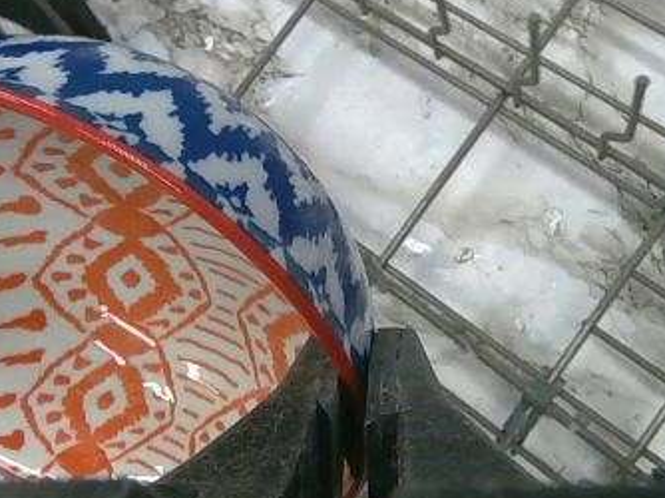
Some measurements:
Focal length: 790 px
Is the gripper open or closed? Closed on the bowl's rim
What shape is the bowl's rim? Round
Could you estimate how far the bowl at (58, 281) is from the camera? 18.6 cm
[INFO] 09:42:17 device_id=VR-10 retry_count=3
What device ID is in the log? The device ID in the log is VR-10.
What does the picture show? A gripper holds a patterned bowl, orange and white inside and blue and white outside, over a metal wire rack on a pale, marbled surface.
